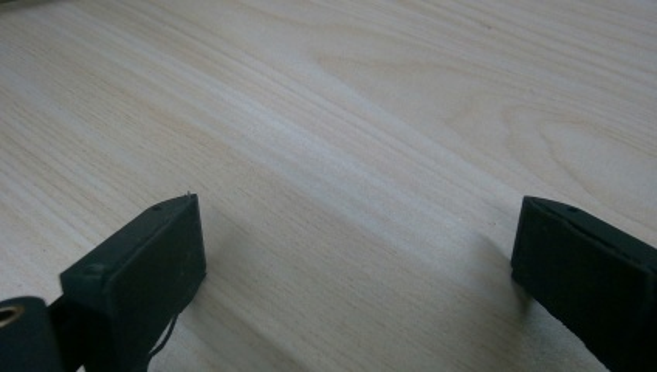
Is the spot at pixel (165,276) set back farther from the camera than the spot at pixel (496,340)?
No.
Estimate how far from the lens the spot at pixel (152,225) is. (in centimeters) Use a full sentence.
The z-distance from the camera to the spot at pixel (152,225) is 6.7 cm.
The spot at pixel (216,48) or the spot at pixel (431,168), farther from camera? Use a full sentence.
When the spot at pixel (216,48) and the spot at pixel (431,168) are compared by camera distance, the farther is the spot at pixel (216,48).
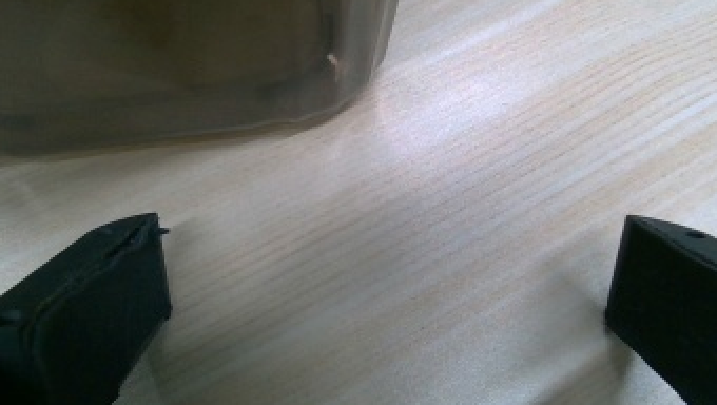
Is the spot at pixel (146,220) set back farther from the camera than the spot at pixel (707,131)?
No.
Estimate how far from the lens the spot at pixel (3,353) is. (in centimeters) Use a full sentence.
The z-distance from the camera to the spot at pixel (3,353) is 5.3 cm.
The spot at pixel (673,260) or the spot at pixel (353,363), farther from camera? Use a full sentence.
When the spot at pixel (673,260) and the spot at pixel (353,363) are compared by camera distance, the farther is the spot at pixel (353,363).
